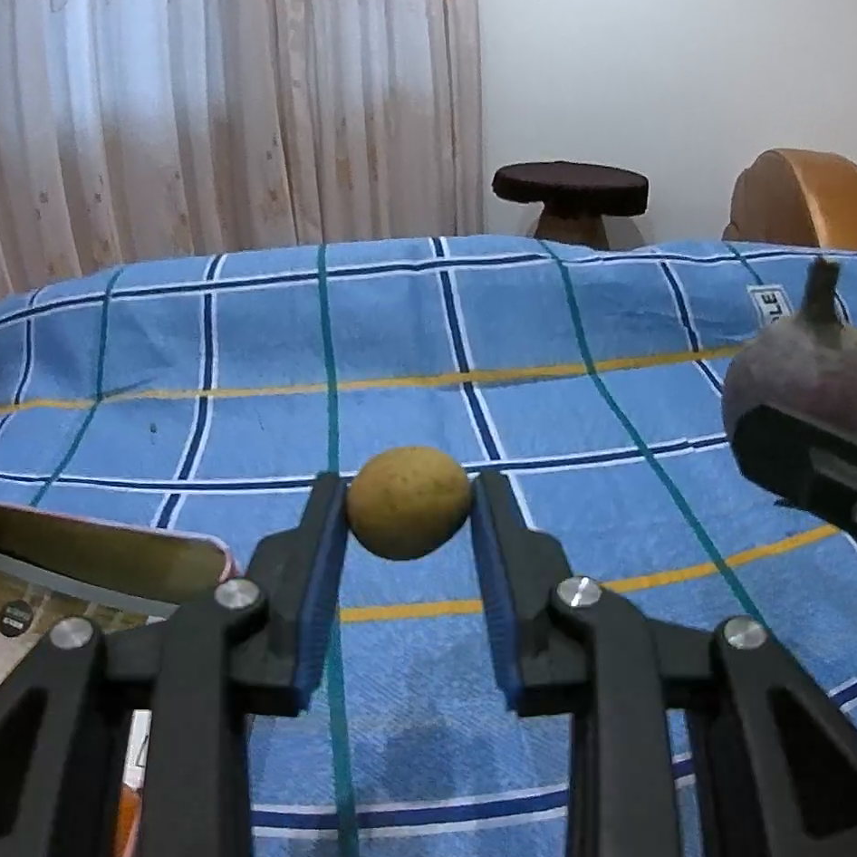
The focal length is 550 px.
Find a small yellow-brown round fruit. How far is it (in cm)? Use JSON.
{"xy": [409, 502], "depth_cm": 10.6}
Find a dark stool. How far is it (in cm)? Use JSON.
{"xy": [570, 197], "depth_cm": 185.7}
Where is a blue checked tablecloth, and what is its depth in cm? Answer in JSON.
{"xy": [389, 355], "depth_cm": 33.0}
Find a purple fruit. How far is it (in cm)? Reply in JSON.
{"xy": [810, 378], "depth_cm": 9.9}
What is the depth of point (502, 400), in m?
0.304
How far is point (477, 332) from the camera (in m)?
0.333
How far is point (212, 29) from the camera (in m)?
1.082
